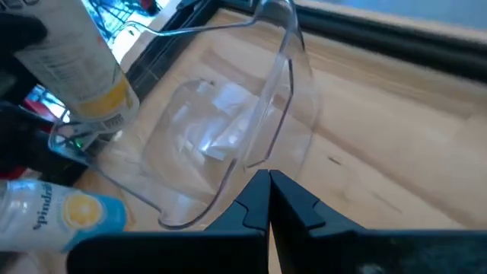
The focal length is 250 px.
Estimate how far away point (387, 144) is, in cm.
19.5
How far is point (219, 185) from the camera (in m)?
0.260
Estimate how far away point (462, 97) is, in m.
0.182
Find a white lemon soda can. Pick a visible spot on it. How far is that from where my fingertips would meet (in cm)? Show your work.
Where the fingertips would meet: at (272, 179), depth ≈ 10.9 cm
White lemon soda can: at (55, 215), depth ≈ 23.7 cm
Forward = object depth - fingertip depth = 23.7 - 10.9 = 12.8 cm
Right of the fingertips ≈ -19.9 cm
Down from the fingertips ≈ 5.7 cm
Total distance = √(forward² + right² + down²) = √(12.8² + (-19.9)² + 5.7²) = 24.3 cm
